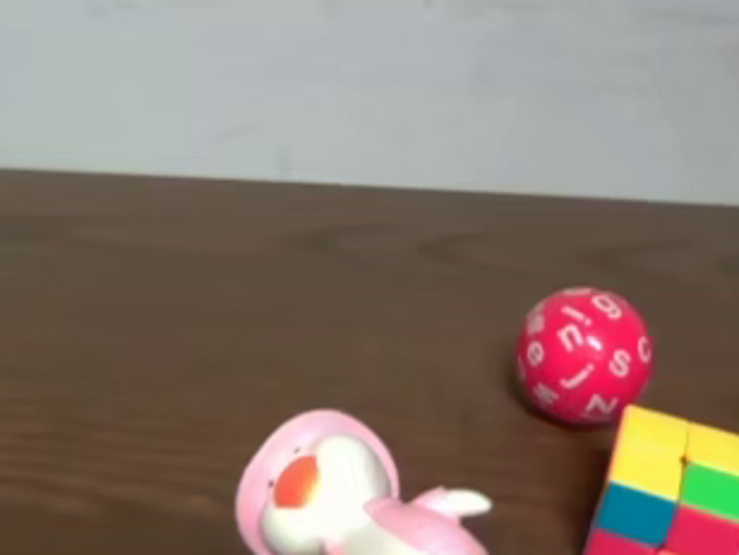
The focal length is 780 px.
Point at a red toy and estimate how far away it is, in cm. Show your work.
Pixel: (584, 347)
Endpoints: (584, 289), (584, 424)
Apparent span = 424 - 289 = 135 px
Actual span ~ 6.2 cm
Depth = focal length * actual span / apparent span = 780 * 6.2 / 135 = 35.8 cm
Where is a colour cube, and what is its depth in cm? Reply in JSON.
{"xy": [668, 536], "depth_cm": 27.7}
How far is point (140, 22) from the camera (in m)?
0.543
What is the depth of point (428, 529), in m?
0.255
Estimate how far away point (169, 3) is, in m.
0.535
